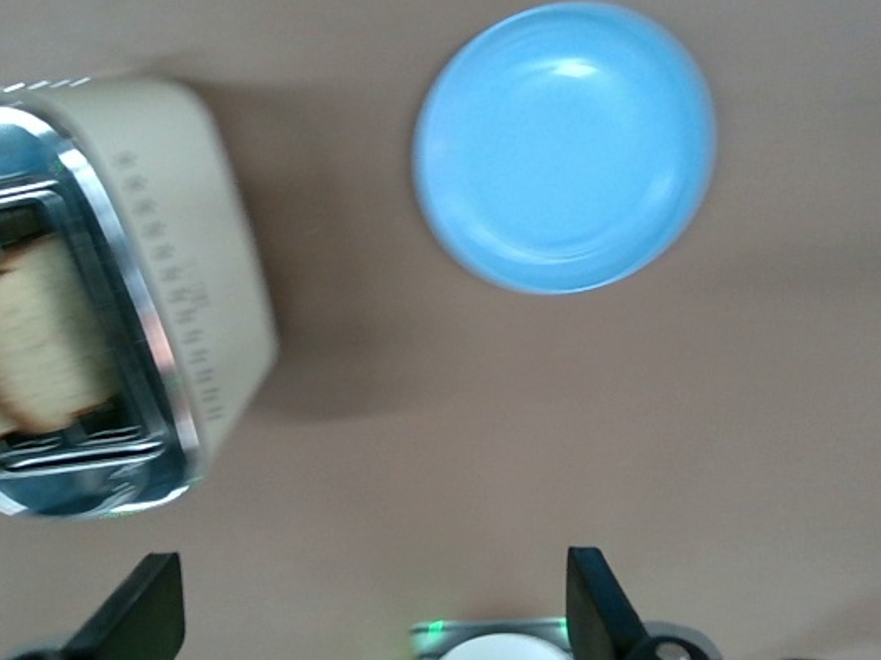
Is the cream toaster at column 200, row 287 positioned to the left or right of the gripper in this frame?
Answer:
left
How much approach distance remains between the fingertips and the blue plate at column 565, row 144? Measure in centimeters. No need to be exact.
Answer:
31
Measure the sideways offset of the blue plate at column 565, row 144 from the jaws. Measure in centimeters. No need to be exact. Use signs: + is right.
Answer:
+11
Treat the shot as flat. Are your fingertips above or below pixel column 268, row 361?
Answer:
below
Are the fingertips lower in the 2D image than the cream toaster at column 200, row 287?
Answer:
yes
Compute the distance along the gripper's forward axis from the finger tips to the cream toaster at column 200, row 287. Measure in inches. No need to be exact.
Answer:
9
